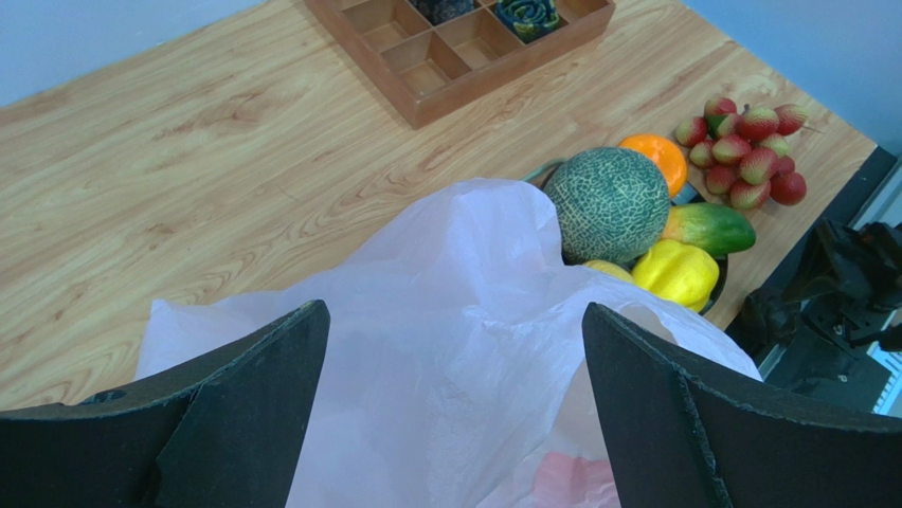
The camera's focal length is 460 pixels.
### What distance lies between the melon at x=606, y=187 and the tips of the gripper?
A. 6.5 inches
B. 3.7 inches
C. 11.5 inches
C. 11.5 inches

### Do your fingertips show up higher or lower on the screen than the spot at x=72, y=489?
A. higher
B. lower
A. higher

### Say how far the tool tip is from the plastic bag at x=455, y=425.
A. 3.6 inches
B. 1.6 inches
B. 1.6 inches

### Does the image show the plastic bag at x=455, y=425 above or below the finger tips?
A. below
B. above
A. below

